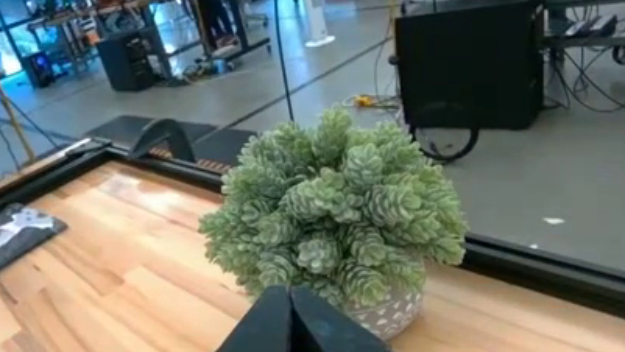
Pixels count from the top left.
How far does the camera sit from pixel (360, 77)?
146.6 in
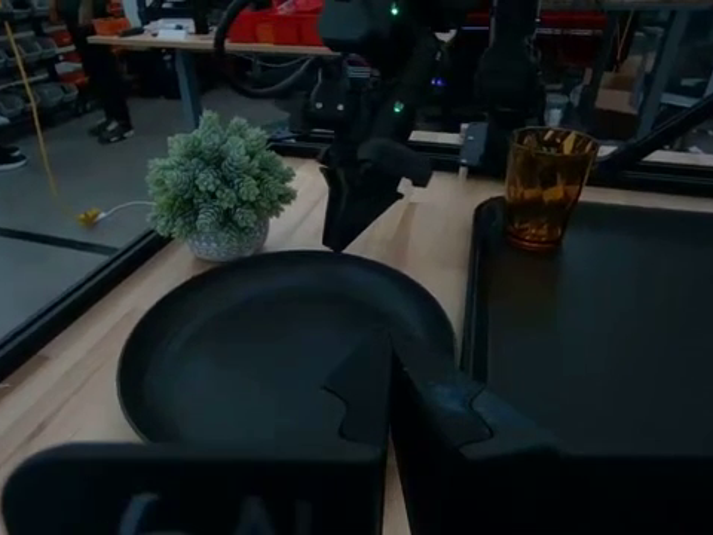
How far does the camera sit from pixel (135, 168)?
121.4 in
